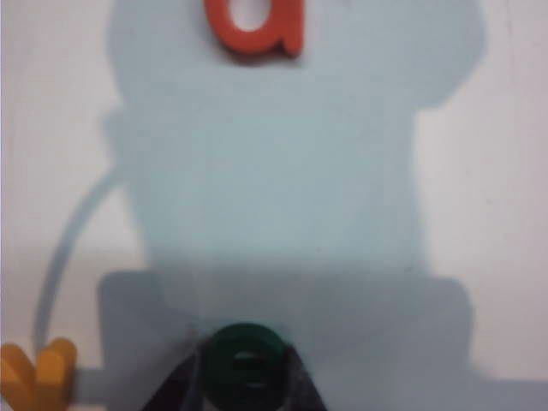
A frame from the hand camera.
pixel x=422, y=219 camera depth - 93 mm
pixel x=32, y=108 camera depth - 90 mm
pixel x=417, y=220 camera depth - 93 mm
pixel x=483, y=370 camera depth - 100 mm
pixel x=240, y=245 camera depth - 96 mm
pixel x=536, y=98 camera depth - 86 mm
